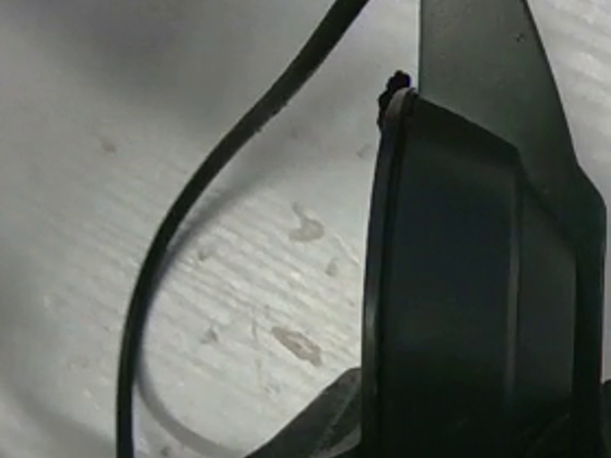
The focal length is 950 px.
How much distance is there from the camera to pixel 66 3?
8.20 inches

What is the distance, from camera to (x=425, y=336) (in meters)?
0.11

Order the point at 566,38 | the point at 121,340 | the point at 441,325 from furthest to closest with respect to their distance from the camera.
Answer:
the point at 121,340
the point at 566,38
the point at 441,325

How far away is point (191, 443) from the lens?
20.5cm

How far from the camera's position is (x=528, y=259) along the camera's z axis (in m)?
0.12

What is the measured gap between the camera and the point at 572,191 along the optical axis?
0.446 ft

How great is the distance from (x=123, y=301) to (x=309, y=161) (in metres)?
0.05

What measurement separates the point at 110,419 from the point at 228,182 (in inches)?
2.23

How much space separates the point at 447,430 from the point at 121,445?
11.7cm

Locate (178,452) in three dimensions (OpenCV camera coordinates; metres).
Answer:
(-0.025, 0.047, 0.206)

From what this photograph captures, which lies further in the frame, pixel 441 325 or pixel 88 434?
pixel 88 434

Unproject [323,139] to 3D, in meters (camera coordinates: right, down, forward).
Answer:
(0.004, -0.018, 0.192)

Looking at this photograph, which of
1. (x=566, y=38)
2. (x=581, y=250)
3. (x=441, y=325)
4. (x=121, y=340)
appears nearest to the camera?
(x=441, y=325)

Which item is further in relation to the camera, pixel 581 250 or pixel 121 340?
pixel 121 340

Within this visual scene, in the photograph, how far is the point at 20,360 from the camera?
0.711 feet

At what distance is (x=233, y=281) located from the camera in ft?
0.66

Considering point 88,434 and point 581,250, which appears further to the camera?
point 88,434

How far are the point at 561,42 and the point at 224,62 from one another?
2.64 inches

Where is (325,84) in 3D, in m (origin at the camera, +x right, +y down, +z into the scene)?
(0.005, -0.028, 0.191)

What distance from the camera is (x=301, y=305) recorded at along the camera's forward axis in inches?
7.69

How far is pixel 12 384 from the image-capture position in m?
0.22

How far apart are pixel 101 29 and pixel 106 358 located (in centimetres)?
6.7
